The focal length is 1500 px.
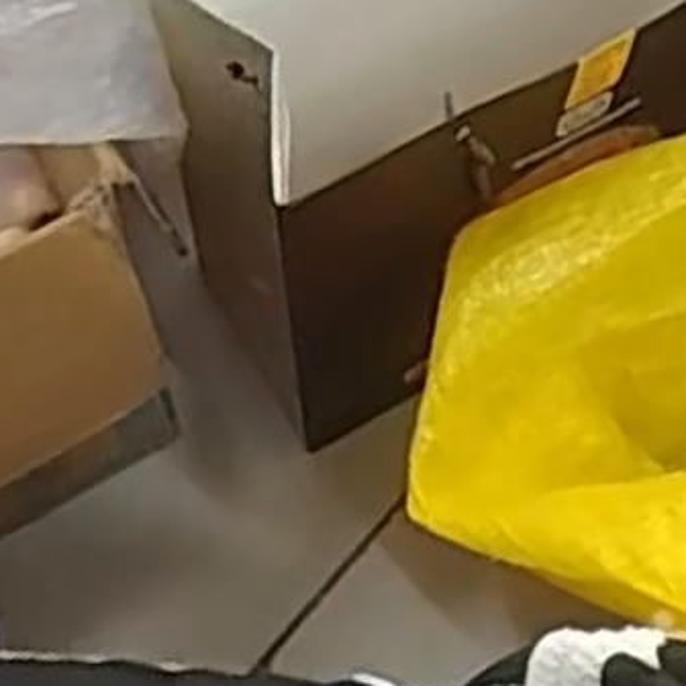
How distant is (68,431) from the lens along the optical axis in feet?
2.096

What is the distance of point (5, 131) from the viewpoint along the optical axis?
49.6 cm

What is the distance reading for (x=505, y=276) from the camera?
57.8 centimetres

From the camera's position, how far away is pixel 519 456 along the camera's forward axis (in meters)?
0.615

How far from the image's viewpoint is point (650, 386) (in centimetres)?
63.9

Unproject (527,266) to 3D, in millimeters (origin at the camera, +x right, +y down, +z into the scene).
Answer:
(72, -30, 578)

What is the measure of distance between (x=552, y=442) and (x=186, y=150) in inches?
8.26

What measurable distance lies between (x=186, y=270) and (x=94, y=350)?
0.170 m

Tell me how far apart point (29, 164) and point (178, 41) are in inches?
8.45

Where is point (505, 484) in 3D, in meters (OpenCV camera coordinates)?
(0.067, 0.058, 0.615)

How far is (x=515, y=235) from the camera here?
0.590 m

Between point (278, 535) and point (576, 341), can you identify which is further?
point (278, 535)

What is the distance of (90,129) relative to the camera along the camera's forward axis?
53.1 centimetres

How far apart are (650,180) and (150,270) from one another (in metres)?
0.292

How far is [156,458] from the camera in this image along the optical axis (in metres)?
0.826

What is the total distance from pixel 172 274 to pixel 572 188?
253 mm

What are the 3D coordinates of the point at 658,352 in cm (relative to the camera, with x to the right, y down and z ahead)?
(13.3, 0.4, 62.6)

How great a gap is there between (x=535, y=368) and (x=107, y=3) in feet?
0.721

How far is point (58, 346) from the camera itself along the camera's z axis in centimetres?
58.6
